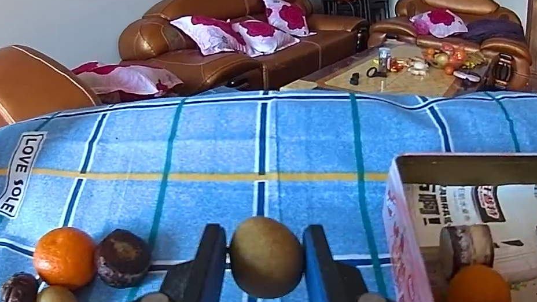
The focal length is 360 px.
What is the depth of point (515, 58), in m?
2.404
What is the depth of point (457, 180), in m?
0.252
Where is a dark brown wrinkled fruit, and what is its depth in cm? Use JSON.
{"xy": [123, 256], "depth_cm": 20.8}
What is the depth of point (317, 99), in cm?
31.5
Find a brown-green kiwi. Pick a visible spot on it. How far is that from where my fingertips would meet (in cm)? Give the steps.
Where the fingertips would meet: pixel (262, 238), depth ≈ 13.1 cm
Brown-green kiwi: pixel (268, 263), depth ≈ 10.5 cm
Ahead = object depth - fingertip depth = 10.5 - 13.1 = -2.6 cm
Right of the fingertips ≈ 0.2 cm
Down from the fingertips ≈ 0.1 cm
Total distance = √(ahead² + right² + down²) = √((-2.6)² + 0.2² + 0.1²) = 2.6 cm
